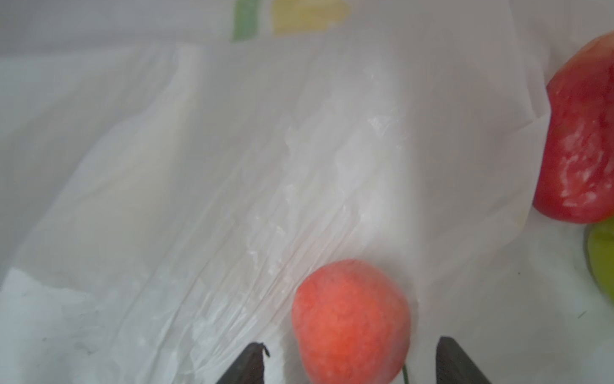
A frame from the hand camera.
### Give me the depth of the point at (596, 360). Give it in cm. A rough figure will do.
Close to 13 cm.

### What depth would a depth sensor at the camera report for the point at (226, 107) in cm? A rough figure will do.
13 cm.

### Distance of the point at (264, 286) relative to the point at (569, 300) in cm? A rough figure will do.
Around 15 cm, point to point.

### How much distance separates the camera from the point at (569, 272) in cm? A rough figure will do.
That's 14 cm.

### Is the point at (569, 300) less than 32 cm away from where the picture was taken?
yes

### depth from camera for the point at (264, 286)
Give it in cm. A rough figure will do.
Close to 12 cm.

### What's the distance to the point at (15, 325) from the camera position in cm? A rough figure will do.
It's roughly 11 cm from the lens.

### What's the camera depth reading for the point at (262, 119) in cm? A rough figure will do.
The point at (262, 119) sits about 13 cm away.

